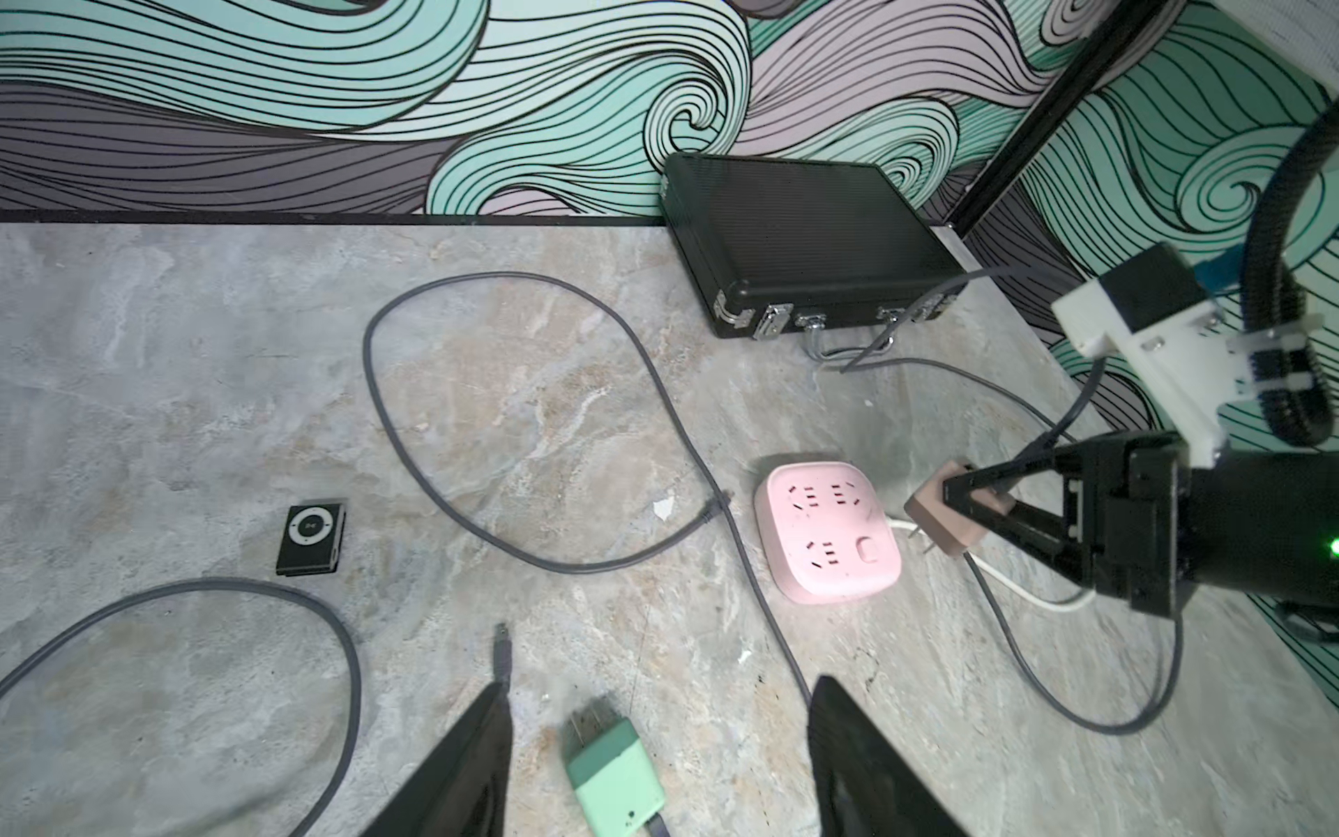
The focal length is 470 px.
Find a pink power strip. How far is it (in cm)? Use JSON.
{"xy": [834, 559], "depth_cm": 33.8}
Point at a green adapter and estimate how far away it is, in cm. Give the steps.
Position in the image: (621, 794)
Opposite edges: (577, 798), (652, 766)
Size in the image = sqrt((652 - 577)^2 + (798 - 766)^2) = 82 px
Actual size ≈ 4.1 cm
Distance from the camera = focal length * actual size / size in the image = 470 * 4.1 / 82 = 23.5 cm
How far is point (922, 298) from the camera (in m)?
0.48
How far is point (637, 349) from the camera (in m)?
0.44
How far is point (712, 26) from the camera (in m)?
0.44
